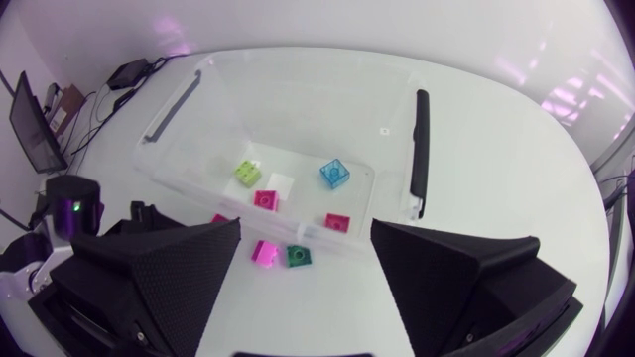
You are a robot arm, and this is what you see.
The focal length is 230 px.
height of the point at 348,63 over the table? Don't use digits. Seventeen centimetres.
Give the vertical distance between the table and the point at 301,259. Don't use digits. Two centimetres.
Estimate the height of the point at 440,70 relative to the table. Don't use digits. Zero centimetres.
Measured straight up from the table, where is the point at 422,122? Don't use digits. Eighteen centimetres.
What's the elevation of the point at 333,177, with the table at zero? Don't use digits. Two centimetres.
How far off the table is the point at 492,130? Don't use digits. Zero centimetres.
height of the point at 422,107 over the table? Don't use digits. Eighteen centimetres.
